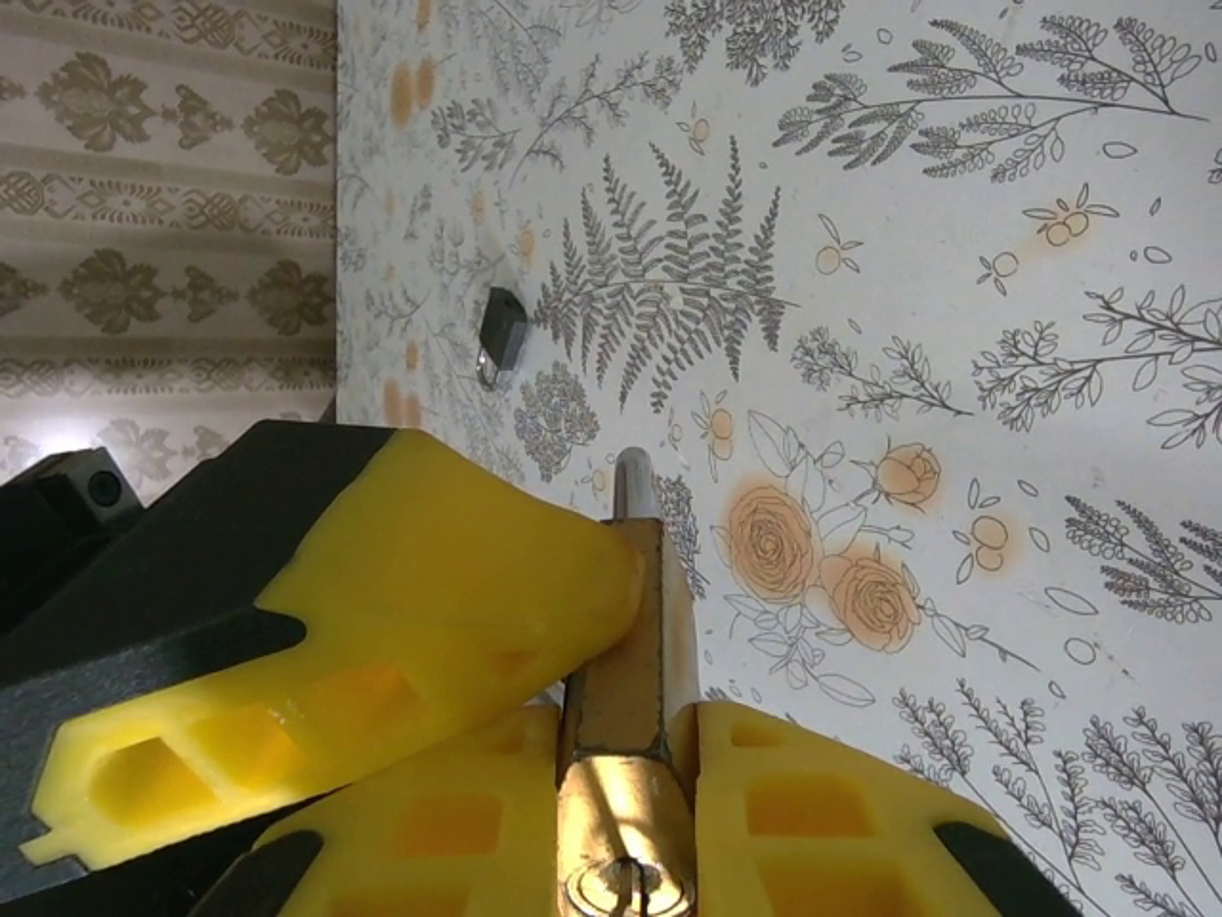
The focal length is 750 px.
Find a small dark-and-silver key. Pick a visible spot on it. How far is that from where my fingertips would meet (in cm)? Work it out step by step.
Where the fingertips would meet: at (626, 742), depth ~ 9.3 cm
Small dark-and-silver key: at (503, 329), depth ~ 35.8 cm
Ahead = object depth - fingertip depth = 35.8 - 9.3 = 26.5 cm
Right of the fingertips ~ -5.6 cm
Down from the fingertips ~ -9.7 cm
Straight-line distance = sqrt(ahead**2 + right**2 + down**2) = sqrt(26.5**2 + (-5.6)**2 + (-9.7)**2) = 28.8 cm
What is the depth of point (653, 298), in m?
0.281
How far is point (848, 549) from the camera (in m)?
0.217
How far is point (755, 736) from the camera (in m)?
0.080
